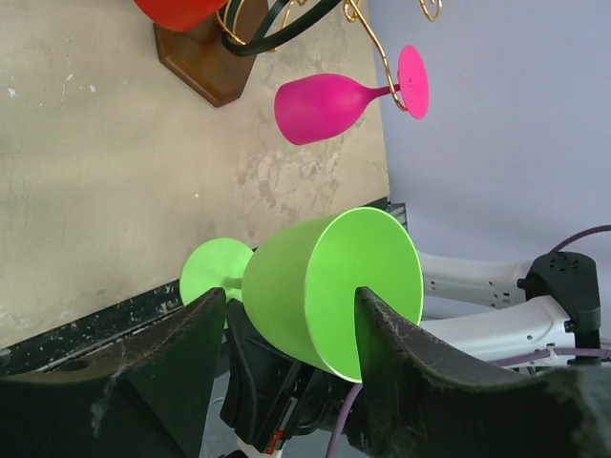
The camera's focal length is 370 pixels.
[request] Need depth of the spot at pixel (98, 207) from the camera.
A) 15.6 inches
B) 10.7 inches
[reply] A)
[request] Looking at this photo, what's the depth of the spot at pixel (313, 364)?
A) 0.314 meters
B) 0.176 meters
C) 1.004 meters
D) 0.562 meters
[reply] B)
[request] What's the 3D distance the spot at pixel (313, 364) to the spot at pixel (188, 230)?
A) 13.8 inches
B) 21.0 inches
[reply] A)
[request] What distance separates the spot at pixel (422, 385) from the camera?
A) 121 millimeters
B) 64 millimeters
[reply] B)
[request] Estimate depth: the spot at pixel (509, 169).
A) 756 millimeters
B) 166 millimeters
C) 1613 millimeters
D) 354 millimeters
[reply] A)
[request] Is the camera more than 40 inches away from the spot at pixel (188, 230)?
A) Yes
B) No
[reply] B)
